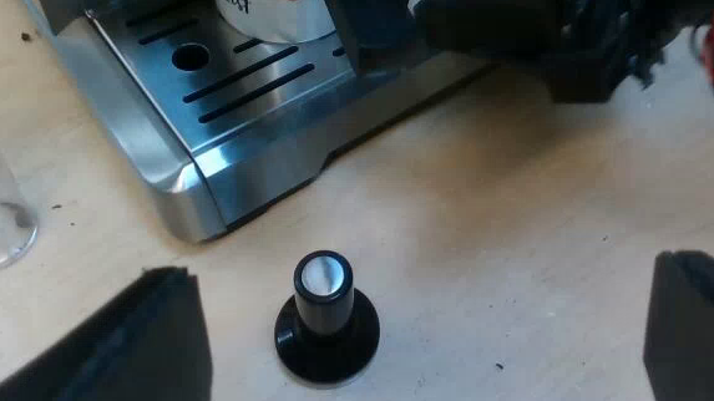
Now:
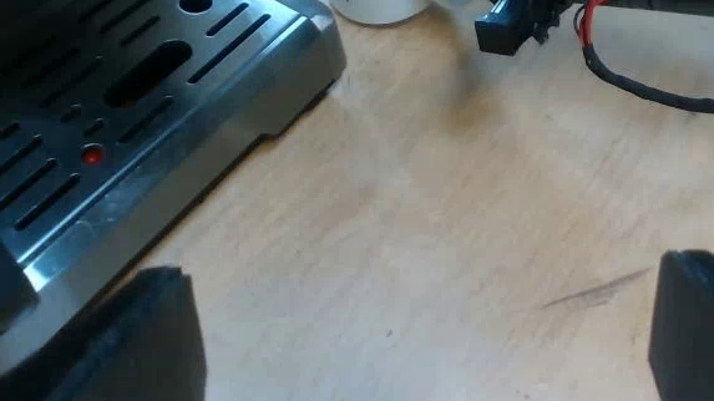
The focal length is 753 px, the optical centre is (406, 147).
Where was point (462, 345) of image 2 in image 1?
hidden
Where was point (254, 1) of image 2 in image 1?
out of view
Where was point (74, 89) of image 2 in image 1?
out of view
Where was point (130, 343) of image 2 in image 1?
on the gripper
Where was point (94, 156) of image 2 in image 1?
hidden
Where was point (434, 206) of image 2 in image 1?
[675, 144]
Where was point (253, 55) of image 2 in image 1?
out of view
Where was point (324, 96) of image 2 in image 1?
hidden
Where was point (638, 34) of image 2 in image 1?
out of view
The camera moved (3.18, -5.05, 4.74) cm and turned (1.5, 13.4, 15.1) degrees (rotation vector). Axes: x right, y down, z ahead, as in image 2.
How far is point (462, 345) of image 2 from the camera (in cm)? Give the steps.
Match in image 1: hidden, so can't triangulate
Estimated depth ≈ 37.2 cm
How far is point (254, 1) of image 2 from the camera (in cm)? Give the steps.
Match in image 1: out of view, so can't triangulate
Estimated depth ≈ 43.5 cm
